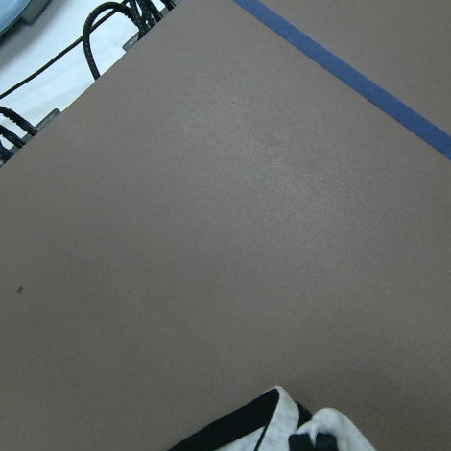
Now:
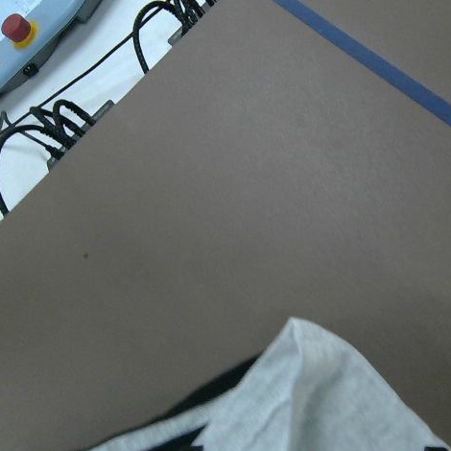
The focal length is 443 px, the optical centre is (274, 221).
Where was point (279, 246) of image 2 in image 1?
[247, 279]
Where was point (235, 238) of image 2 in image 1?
[197, 270]
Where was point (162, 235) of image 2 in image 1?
[111, 265]
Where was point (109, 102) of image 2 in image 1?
[55, 111]
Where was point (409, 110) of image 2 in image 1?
[389, 130]
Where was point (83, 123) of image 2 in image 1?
[24, 133]
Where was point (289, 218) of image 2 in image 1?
[258, 247]
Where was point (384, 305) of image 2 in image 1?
[367, 349]
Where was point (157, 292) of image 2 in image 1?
[105, 332]
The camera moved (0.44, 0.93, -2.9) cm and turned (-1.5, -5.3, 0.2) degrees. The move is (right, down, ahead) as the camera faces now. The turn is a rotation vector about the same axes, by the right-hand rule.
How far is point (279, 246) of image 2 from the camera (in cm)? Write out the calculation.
Match in image 1: (247, 279)
Lens distortion: small
With the camera's turn undone = (247, 279) rotated by (1.5, 5.3, -0.2) degrees = (288, 267)
Shift in y = 267 - 246 = 21 px
Pixels from centre = 267 - 221 = 46 px
Depth = (focal length · move down - pixels from centre · move ahead) / shift = (443 · 0.93 - 46 · (-2.9)) / 21 = (411.99 - (-133.4)) / 21 = 545.39 / 21 = 26.0 cm
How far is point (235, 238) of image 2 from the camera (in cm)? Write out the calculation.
Match in image 1: (197, 270)
Lens distortion: small
With the camera's turn undone = (197, 270) rotated by (1.5, 5.3, -0.2) degrees = (239, 258)
Shift in y = 258 - 238 = 20 px
Pixels from centre = 258 - 221 = 37 px
Depth = (focal length · move down - pixels from centre · move ahead) / shift = (443 · 0.93 - 37 · (-2.9)) / 20 = (411.99 - (-107.3)) / 20 = 519.29 / 20 = 26.0 cm
